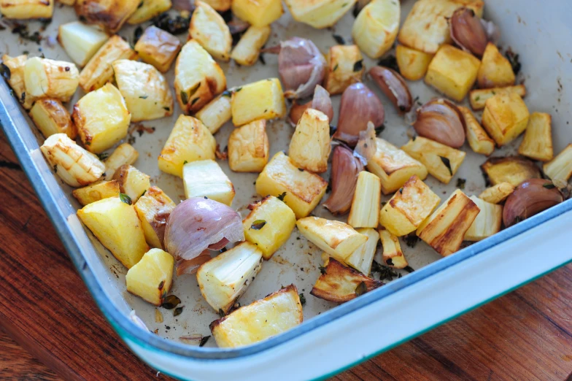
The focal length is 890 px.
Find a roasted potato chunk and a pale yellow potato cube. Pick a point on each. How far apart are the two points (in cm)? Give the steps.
Roasted potato chunk: at (257, 314), depth ~ 34.5 cm
Pale yellow potato cube: at (291, 185), depth ~ 38.1 cm
Gap in the image plane ~ 5.2 cm
Depth gap = 38.1 - 34.5 = 3.6 cm
Straight-line distance = sqrt(gap in the image plane**2 + depth gap**2) = sqrt(5.2**2 + 3.6**2) = 6.3 cm
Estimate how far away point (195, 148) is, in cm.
38.8
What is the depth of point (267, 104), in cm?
39.7
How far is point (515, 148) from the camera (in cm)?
40.9
